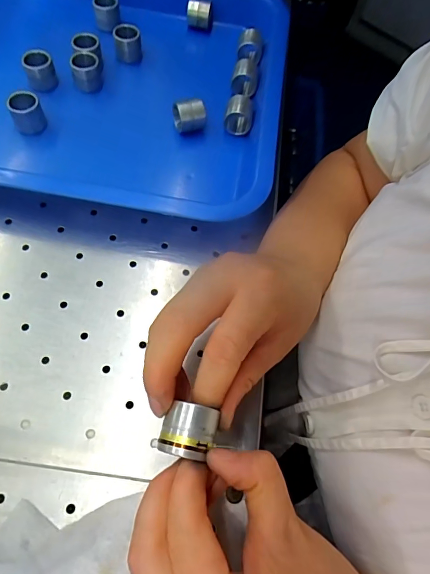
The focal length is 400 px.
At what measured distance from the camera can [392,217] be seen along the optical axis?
0.24m

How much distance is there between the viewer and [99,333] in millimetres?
271

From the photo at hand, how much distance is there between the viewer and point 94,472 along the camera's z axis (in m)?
0.23

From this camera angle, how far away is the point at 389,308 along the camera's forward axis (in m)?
0.21

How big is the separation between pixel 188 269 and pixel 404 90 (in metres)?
0.19

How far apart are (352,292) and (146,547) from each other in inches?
6.59

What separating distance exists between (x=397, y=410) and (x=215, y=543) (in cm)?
11.4

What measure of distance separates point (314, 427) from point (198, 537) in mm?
113

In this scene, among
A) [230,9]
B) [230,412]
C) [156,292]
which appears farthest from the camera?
[230,9]

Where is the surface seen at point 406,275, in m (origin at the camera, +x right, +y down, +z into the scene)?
(0.104, -0.006, 0.216)

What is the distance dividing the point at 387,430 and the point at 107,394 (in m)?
0.17

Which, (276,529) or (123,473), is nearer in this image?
(276,529)

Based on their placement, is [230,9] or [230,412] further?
[230,9]

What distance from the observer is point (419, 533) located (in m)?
0.18

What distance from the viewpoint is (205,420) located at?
0.18 meters

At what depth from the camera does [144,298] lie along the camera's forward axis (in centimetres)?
28.5

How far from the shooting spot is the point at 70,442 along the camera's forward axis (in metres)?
0.24

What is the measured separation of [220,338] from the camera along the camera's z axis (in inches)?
6.99

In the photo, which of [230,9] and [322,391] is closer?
[322,391]

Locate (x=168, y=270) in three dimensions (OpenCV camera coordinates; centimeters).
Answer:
(-3.5, -1.2, 29.6)

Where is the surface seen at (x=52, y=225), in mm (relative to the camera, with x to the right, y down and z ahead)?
(-126, -48, 308)

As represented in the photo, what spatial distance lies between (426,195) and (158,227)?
18.5 centimetres

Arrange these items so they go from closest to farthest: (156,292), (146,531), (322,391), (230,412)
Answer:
(146,531), (230,412), (322,391), (156,292)
